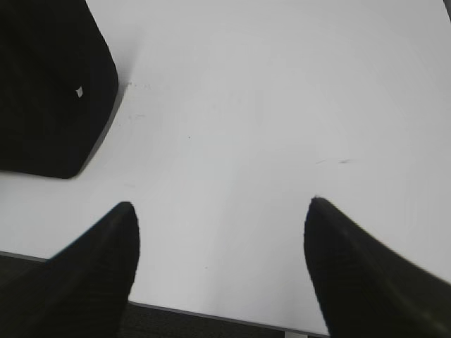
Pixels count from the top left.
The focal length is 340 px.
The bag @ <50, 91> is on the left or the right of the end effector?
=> left
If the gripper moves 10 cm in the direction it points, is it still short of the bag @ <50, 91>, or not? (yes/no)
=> Yes.
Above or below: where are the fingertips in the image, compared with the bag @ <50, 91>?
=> Below.
